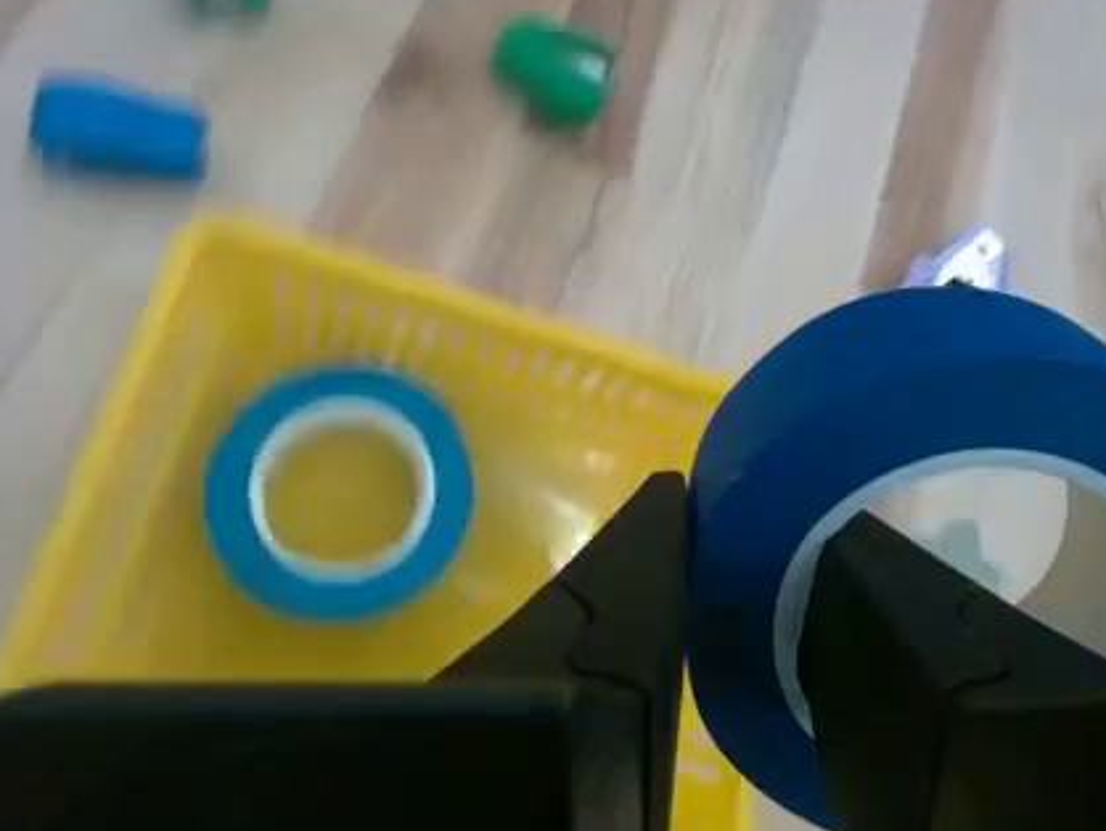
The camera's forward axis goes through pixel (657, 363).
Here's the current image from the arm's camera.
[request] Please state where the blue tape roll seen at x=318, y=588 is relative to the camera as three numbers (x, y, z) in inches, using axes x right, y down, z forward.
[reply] (-3.1, 2.0, 7.8)
